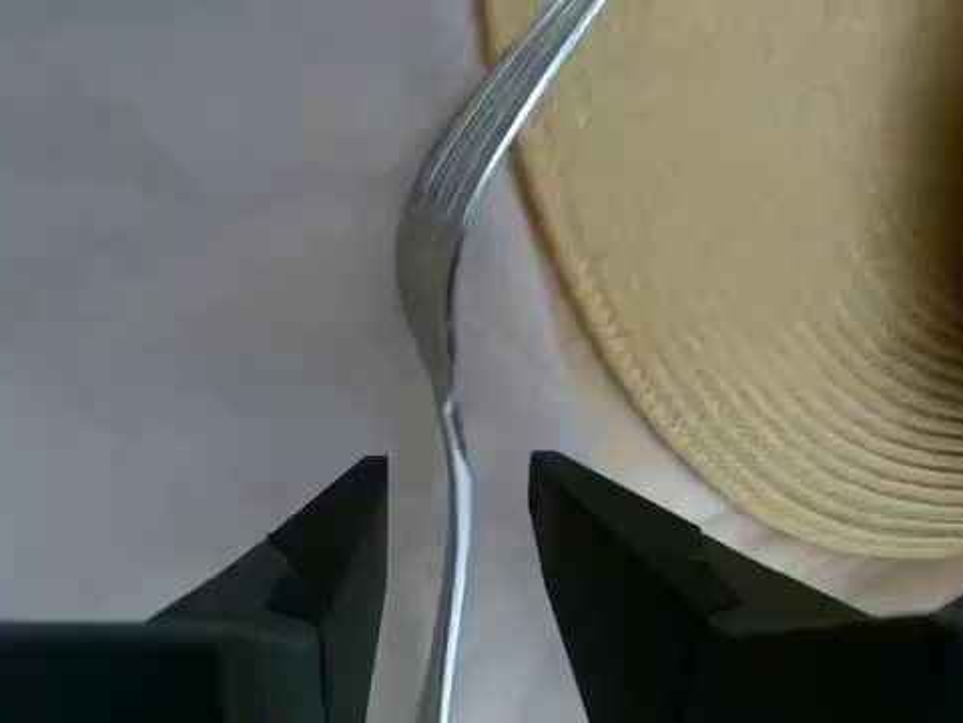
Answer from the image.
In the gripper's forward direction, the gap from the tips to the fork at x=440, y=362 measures 3.1 cm.
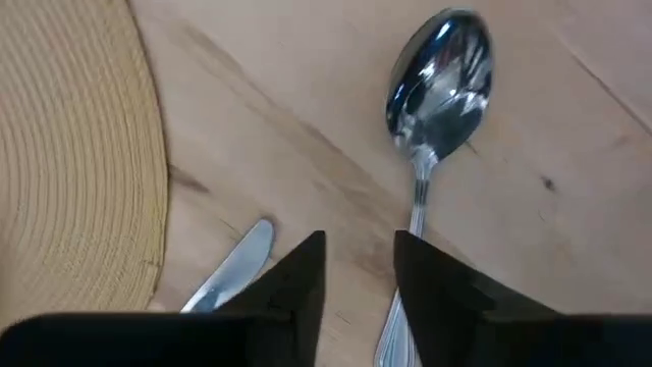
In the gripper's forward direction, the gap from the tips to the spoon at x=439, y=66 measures 2.7 cm.
